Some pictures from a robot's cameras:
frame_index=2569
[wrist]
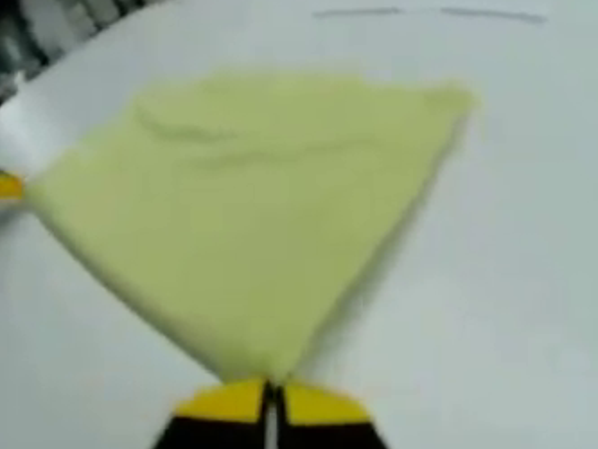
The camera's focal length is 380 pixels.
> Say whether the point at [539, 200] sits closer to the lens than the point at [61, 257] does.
yes
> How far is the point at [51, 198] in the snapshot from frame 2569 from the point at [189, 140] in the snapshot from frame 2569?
About 15.5 cm apart.
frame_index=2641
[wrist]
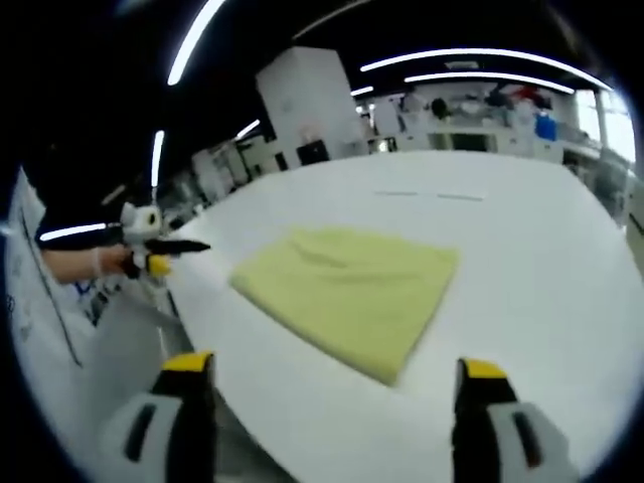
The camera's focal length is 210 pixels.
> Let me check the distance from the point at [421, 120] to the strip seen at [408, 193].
About 212.2 cm, straight-line.
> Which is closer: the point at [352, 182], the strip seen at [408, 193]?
The strip seen at [408, 193] is in front.
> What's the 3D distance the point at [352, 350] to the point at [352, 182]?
They're about 64.4 cm apart.
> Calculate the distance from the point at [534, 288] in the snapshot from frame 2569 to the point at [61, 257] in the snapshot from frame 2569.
Close to 28.6 cm.
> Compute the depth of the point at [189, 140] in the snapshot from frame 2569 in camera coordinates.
Somewhere near 28.7 cm.
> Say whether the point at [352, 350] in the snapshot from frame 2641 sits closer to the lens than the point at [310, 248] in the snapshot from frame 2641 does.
yes
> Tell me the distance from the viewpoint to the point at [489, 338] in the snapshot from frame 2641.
I'd say 16.1 cm.
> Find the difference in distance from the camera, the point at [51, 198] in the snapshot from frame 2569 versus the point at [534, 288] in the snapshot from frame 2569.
About 17.6 cm further away.
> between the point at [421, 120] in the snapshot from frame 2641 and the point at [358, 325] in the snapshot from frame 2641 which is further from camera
The point at [421, 120] in the snapshot from frame 2641 is farther.
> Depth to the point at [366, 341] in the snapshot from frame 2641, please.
21.2 cm or so.
